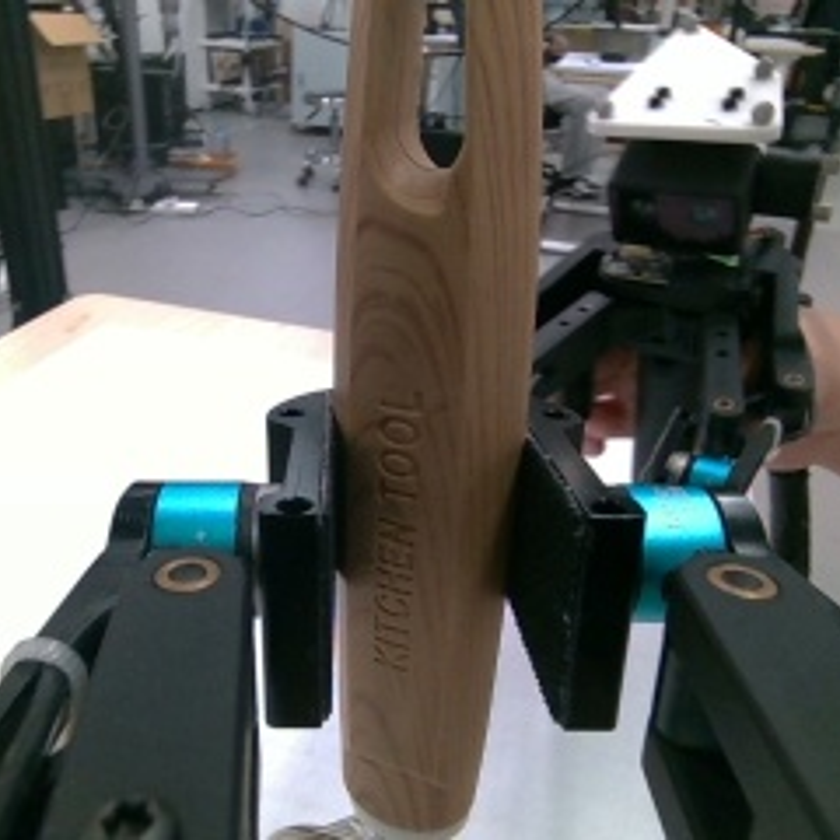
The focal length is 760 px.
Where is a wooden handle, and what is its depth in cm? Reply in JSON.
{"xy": [439, 229], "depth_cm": 8.3}
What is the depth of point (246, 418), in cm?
52.0
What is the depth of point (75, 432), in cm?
49.2
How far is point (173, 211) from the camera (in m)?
3.355
